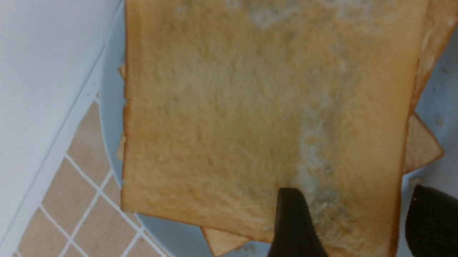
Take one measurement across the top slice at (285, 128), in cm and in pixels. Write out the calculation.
Real span ~ 12.4 cm
Edges: (124, 128), (426, 128)
Span in the image = 426 - 124 = 302 px
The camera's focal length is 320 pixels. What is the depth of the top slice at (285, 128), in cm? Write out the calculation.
Depth = focal length * real span / span in the image = 320 * 12.4 / 302 = 13.1 cm
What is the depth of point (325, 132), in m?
0.113
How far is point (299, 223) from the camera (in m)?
0.088
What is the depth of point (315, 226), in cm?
11.4
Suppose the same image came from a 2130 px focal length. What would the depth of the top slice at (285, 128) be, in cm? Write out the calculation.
Depth = focal length * real span / span in the image = 2130 * 12.4 / 302 = 87.5 cm
